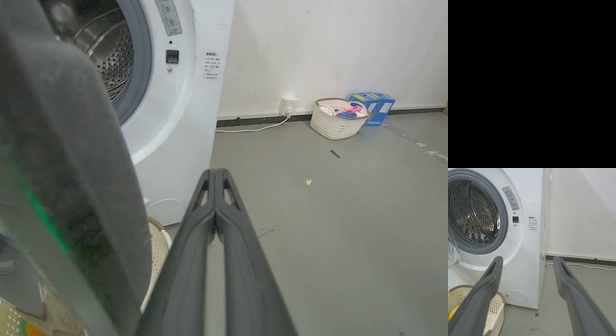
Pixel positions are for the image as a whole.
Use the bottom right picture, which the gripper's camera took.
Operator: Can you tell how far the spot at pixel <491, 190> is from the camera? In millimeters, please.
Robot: 428mm
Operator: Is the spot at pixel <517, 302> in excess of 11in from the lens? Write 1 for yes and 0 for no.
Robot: 1
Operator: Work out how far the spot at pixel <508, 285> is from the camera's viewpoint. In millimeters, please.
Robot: 600mm
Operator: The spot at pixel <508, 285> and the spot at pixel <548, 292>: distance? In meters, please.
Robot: 0.305m
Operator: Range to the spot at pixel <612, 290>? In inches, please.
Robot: 31.5in
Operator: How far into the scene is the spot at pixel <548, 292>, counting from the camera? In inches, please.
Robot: 31.3in
